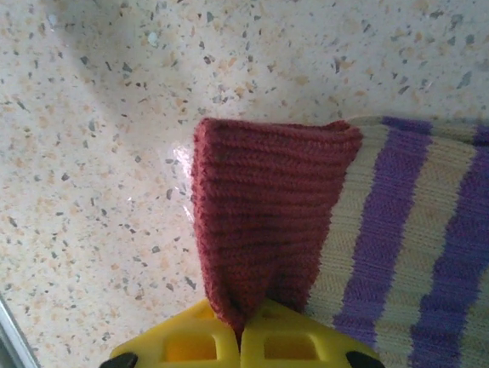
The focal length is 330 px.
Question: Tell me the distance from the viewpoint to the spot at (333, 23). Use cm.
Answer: 9

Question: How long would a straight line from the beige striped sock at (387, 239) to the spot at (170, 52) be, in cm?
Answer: 9

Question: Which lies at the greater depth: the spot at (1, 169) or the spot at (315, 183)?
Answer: spot at (1, 169)

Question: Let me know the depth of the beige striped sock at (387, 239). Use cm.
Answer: 9

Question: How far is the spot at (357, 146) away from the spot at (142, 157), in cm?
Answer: 7

